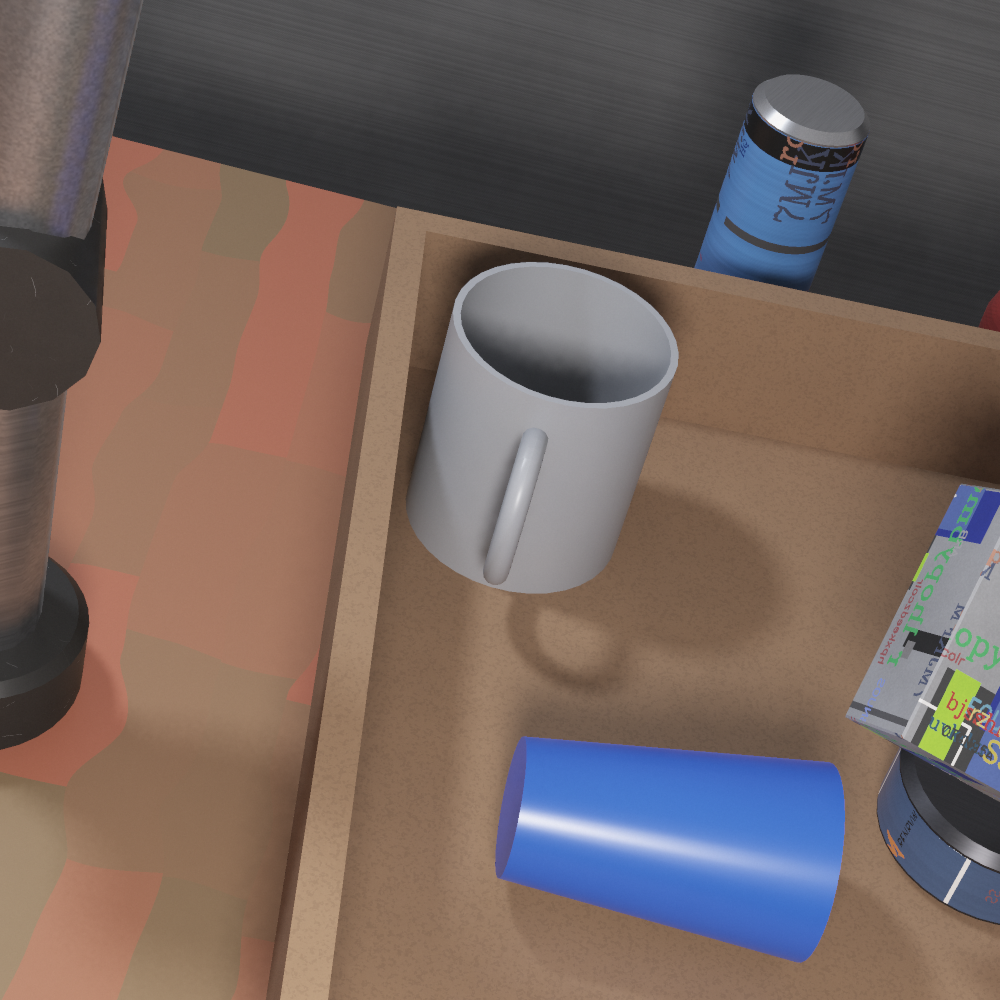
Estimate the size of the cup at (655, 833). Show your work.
True size ~ 11.7 cm
Edge pixels: (502, 805), (840, 867)
Size in the image = sqrt((840 - 502)**2 + (867 - 805)**2) = 344 px
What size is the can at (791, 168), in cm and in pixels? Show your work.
True size ~ 9.2 cm
Edge pixels: (754, 280), (822, 80)
Size in the image = sqrt((822 - 754)**2 + (280 - 80)**2) = 211 px
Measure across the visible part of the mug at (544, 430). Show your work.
True size ~ 8.7 cm
Edge pixels: (432, 393), (643, 463)
Size in the image = sqrt((643 - 432)**2 + (463 - 393)**2) = 222 px
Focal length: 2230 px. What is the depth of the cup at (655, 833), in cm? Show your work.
Distance = focal length * true size / size in the image = 2230 * 11.7 / 344 = 75.8 cm
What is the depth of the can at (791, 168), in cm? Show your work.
Distance = focal length * true size / size in the image = 2230 * 9.2 / 211 = 97.2 cm
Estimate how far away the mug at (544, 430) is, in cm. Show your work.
Distance = focal length * true size / size in the image = 2230 * 8.7 / 222 = 87.4 cm
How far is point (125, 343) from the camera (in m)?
0.96
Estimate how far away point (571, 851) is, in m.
0.74
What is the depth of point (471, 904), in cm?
77.0
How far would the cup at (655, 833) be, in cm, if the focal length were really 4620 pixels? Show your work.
Distance = focal length * true size / size in the image = 4620 * 11.7 / 344 = 157.1 cm
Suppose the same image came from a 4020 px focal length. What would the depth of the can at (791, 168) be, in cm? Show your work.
Distance = focal length * true size / size in the image = 4020 * 9.2 / 211 = 175.3 cm
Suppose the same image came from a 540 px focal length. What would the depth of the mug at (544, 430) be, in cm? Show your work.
Distance = focal length * true size / size in the image = 540 * 8.7 / 222 = 21.2 cm
